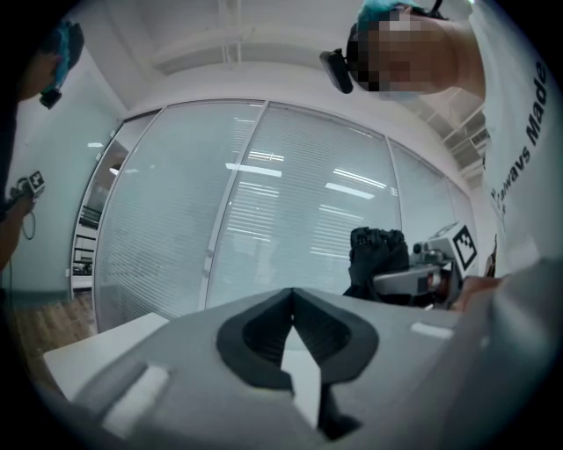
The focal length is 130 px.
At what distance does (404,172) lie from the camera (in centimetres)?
82.3

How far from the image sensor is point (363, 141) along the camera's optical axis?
84.0cm

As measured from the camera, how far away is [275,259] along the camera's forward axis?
605 mm

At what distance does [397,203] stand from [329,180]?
1.724 feet

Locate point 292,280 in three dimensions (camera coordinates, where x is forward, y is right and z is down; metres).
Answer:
(0.590, 0.037, 0.263)

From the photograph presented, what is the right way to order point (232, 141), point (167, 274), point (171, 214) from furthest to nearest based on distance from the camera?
point (232, 141)
point (171, 214)
point (167, 274)

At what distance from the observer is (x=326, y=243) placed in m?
0.64

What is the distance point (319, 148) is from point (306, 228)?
0.54 metres

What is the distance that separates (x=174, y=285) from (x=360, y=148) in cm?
143.9

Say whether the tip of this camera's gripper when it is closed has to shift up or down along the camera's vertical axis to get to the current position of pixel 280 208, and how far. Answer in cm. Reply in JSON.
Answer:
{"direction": "up", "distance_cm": 13.3}

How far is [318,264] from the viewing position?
0.62 metres

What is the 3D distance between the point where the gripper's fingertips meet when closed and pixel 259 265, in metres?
0.52

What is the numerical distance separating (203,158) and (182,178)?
17.6 cm

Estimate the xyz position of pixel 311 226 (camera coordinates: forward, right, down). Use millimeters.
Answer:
(656, 137, 9)

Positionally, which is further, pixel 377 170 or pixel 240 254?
pixel 377 170

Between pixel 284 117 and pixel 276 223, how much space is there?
80.7 cm

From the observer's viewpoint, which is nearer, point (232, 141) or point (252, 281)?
point (252, 281)

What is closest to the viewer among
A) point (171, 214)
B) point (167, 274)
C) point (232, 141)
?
point (167, 274)

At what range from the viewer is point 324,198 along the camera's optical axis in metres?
0.70

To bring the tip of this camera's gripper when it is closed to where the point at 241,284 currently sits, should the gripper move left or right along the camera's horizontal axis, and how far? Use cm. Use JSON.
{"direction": "left", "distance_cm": 20.6}

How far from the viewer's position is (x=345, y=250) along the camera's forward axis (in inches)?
25.36

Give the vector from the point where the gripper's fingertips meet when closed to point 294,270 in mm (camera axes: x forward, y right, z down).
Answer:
(491, 38, 162)

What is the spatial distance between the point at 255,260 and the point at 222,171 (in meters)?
0.52

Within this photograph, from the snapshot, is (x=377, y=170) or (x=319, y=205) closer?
(x=319, y=205)

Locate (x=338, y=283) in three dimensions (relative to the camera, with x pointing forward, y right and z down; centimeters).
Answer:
(60.3, 26.8, 29.5)

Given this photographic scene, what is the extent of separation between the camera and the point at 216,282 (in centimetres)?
55.2

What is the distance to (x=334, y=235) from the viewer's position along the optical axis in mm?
655
